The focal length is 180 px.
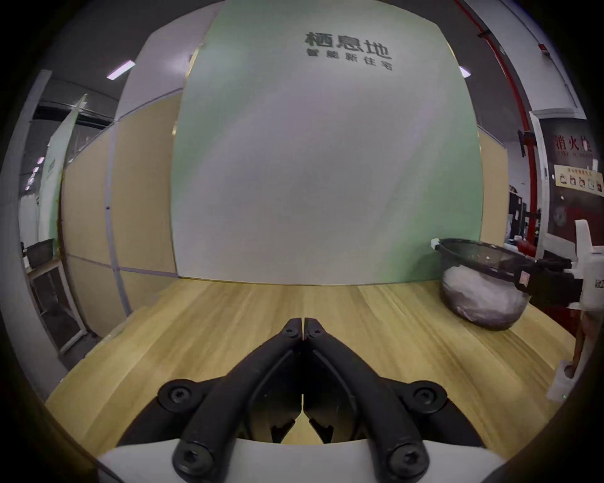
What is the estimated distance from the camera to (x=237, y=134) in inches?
16.39

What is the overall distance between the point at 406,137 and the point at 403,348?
55.5cm

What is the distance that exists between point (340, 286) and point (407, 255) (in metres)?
0.24

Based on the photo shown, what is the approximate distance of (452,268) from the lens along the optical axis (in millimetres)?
330

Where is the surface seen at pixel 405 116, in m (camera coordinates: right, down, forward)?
(0.322, -0.394, 0.408)

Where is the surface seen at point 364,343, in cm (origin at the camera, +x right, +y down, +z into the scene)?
(11.3, 18.6, 28.1)

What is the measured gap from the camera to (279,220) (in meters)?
0.47

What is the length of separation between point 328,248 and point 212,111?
541 millimetres

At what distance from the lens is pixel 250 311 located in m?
0.38

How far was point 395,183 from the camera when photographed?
45.4 centimetres

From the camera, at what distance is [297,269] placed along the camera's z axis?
501 millimetres

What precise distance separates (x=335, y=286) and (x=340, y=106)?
1.726 ft

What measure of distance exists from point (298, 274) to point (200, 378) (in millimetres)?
364

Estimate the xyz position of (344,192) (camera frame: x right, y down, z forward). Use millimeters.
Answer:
(114, -134, 459)

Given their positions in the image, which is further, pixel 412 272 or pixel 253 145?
pixel 412 272

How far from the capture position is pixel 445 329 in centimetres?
27.7

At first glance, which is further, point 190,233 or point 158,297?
point 190,233

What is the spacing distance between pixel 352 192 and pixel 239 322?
1.383 ft

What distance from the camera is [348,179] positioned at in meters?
0.45

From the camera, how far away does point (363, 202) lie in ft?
1.53
